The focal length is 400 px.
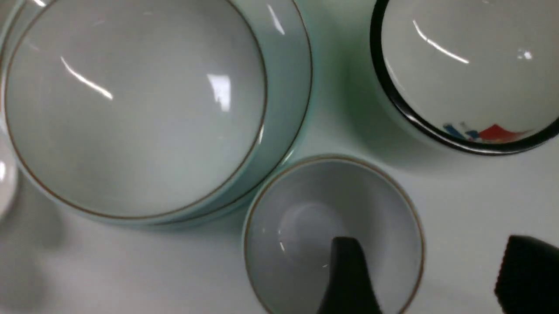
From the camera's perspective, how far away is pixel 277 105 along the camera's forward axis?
0.236m

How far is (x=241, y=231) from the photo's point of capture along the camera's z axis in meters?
0.238

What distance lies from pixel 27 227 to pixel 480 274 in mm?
270

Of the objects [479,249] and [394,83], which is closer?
[394,83]

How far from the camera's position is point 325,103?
0.252 m

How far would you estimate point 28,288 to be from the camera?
0.754ft

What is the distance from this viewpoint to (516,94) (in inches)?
8.35

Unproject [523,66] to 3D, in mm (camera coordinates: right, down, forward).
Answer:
(130, -54, 219)

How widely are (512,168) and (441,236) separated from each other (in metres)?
0.063

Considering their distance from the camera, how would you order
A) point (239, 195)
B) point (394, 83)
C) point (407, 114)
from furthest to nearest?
point (239, 195)
point (394, 83)
point (407, 114)

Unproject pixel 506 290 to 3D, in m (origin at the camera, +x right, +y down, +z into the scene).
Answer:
(0.060, 0.035, 0.109)

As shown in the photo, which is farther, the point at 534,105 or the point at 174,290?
the point at 174,290

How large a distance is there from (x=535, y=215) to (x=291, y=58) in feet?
0.578

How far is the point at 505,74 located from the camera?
221mm

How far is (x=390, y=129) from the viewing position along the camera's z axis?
250 millimetres

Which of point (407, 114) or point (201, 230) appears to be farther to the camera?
point (201, 230)

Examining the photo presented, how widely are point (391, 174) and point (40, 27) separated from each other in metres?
0.227

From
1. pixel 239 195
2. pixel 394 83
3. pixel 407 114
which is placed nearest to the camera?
pixel 407 114

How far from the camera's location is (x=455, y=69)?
0.228 meters

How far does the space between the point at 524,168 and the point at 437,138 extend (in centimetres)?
9.3

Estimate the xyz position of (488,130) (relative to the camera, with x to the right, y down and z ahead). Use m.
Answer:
(0.103, -0.018, 0.205)

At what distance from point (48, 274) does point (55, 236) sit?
0.074 feet

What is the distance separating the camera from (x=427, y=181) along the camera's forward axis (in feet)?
0.804
